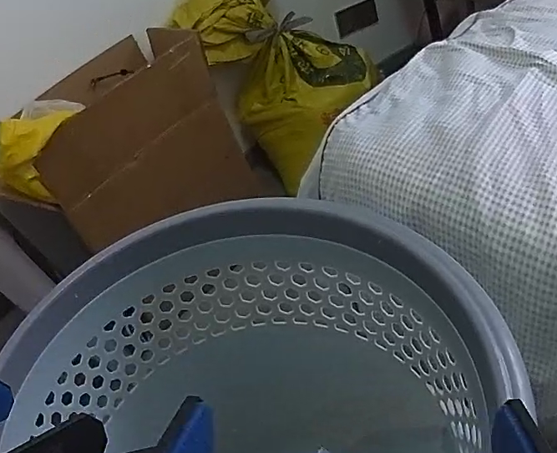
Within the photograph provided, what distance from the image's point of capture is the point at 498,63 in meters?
0.539

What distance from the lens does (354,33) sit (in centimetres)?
156.0

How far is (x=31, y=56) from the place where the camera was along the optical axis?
1.042 metres

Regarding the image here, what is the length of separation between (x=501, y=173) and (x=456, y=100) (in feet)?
0.417

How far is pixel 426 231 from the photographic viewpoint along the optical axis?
0.439 metres

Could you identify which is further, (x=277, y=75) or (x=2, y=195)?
(x=277, y=75)

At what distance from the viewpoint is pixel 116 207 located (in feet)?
3.196

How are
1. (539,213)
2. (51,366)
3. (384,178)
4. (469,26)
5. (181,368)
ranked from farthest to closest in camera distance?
(469,26) → (384,178) → (539,213) → (181,368) → (51,366)

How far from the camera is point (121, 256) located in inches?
11.21

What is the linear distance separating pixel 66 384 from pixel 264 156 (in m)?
1.172

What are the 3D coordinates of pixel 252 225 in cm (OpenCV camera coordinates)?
(-1.4, -0.1, 28.3)

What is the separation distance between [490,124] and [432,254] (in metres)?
0.289

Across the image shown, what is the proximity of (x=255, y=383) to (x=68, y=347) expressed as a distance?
0.139 m

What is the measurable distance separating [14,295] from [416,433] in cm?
80.8

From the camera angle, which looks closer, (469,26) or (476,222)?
(476,222)

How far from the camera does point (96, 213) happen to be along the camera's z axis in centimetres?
95.0

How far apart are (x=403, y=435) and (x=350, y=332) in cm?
8.6

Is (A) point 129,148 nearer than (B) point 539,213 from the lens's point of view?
No

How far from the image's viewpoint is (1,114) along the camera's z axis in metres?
1.045

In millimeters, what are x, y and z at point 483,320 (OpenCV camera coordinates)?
(79, 36, 184)

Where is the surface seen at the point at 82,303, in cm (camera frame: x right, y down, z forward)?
(-11.5, 4.2, 28.0)

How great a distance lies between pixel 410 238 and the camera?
228 mm

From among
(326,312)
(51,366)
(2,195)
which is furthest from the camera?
(2,195)
